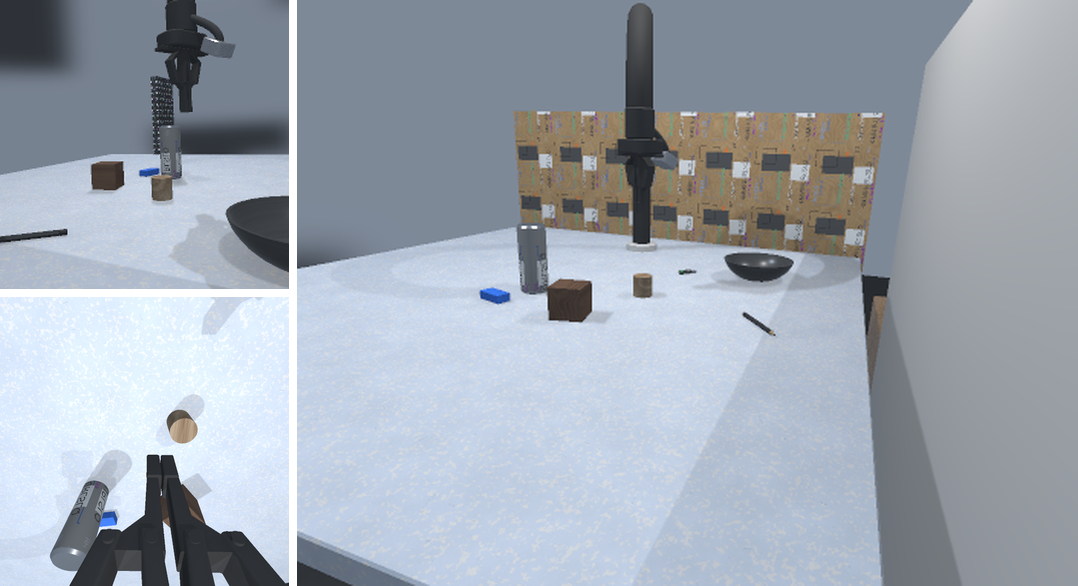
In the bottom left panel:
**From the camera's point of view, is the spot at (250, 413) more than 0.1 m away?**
yes

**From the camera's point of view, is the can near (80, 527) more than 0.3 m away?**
no

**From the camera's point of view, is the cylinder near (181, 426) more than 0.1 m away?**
yes

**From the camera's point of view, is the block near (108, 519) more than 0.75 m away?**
no

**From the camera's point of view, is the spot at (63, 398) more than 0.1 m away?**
yes

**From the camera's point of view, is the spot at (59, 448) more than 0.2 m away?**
yes

